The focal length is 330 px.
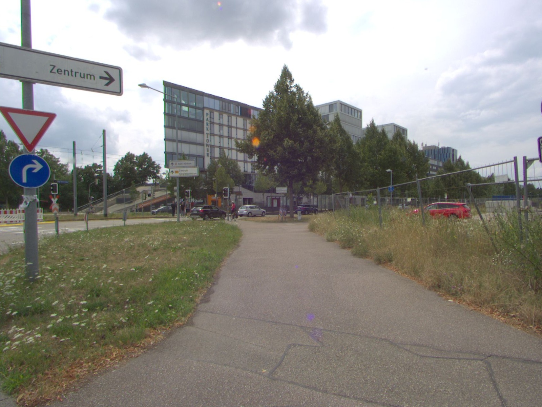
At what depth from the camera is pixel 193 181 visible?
66.8 meters

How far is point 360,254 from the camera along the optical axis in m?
8.81

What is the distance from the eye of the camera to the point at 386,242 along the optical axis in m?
8.35

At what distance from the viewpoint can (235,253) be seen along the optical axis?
10.4m

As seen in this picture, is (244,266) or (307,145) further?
(307,145)

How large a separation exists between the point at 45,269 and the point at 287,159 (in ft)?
82.8

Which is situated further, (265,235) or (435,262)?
(265,235)

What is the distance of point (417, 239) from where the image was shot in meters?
7.09

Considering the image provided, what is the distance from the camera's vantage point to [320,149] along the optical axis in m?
30.4

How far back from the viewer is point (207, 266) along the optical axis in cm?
741

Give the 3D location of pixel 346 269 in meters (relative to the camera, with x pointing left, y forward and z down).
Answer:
(-1.69, 7.34, 1.40)

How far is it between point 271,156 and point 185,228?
50.7ft

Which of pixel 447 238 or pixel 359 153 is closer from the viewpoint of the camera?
pixel 447 238

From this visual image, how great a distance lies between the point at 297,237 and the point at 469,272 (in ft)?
32.8

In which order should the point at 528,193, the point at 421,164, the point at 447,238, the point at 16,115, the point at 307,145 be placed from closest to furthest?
the point at 528,193 < the point at 16,115 < the point at 447,238 < the point at 307,145 < the point at 421,164

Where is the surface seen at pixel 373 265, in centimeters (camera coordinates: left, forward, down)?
(-238, 761, 138)

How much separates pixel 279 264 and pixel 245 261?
101cm

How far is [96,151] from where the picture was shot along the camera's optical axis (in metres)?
36.6

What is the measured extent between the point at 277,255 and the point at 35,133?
624 cm

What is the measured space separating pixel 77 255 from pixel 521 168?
969 centimetres

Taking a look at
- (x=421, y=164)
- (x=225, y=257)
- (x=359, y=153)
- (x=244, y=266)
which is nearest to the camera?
(x=244, y=266)

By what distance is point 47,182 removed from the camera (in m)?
6.24

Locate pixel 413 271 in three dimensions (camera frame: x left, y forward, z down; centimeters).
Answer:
(-269, 620, 124)
